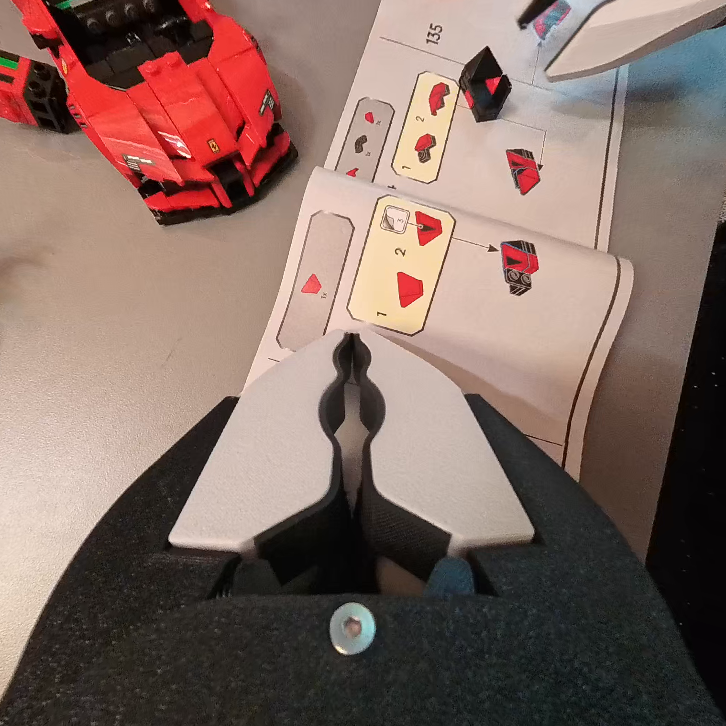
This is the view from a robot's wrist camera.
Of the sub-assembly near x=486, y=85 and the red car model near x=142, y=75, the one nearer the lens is the red car model.
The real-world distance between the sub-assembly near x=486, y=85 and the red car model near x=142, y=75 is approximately 141 mm.
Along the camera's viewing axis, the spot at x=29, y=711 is 46 mm out.
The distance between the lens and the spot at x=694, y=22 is 133 mm.
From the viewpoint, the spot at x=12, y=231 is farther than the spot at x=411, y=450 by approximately 64 mm.
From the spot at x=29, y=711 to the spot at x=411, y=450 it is 66 mm.
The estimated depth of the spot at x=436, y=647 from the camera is 48 mm.
